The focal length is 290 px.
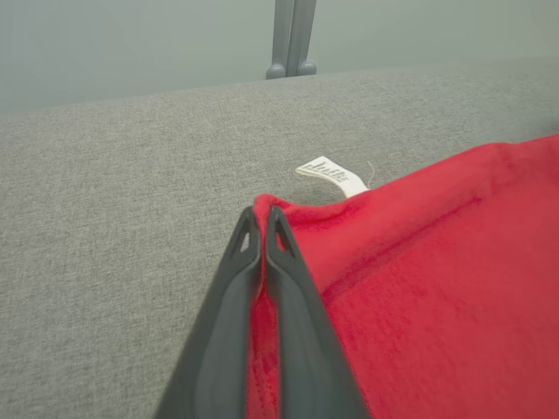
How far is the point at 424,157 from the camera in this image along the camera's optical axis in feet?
0.666

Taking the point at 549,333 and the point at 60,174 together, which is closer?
the point at 549,333

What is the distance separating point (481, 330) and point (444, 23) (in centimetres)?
68.7

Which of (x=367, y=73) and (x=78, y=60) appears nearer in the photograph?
(x=367, y=73)

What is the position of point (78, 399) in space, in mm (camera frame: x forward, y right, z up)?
(102, -78, -74)

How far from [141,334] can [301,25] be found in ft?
1.858

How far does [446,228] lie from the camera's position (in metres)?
0.164

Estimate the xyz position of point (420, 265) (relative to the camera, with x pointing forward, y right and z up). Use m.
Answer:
(0.149, 0.070, -0.028)

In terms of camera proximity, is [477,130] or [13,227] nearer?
[13,227]

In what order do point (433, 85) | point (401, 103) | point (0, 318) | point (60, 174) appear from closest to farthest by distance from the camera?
point (0, 318)
point (60, 174)
point (401, 103)
point (433, 85)

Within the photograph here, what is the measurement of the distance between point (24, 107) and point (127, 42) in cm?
23.3

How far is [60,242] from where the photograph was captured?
5.51 inches

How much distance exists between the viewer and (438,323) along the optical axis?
0.132m

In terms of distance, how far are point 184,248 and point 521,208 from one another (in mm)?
197

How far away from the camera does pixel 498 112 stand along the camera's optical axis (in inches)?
9.89

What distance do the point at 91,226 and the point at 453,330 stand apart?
0.186 meters

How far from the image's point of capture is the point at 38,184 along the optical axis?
6.43 inches

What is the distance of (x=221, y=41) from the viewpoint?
48.5 centimetres

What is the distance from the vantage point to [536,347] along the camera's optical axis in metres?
0.128

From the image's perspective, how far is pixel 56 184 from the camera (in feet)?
0.539

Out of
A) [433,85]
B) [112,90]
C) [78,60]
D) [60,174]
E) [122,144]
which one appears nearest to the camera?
[60,174]

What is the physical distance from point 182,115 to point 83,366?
181 millimetres

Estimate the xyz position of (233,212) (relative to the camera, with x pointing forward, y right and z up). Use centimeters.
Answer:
(16.1, -2.6, -0.1)
